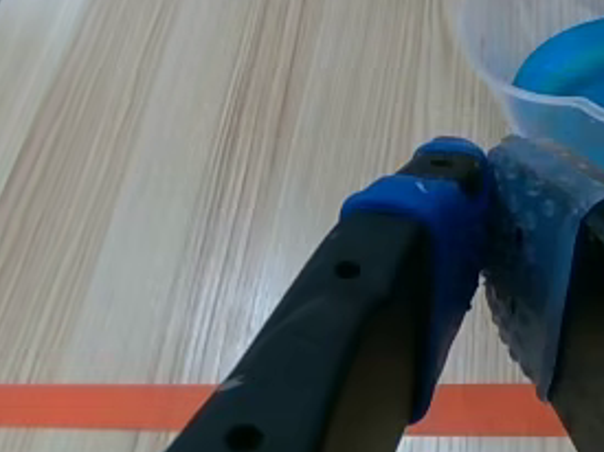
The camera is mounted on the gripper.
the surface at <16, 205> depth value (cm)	47.6
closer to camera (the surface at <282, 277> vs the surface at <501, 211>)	surface at <501, 211>
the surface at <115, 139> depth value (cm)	47.3
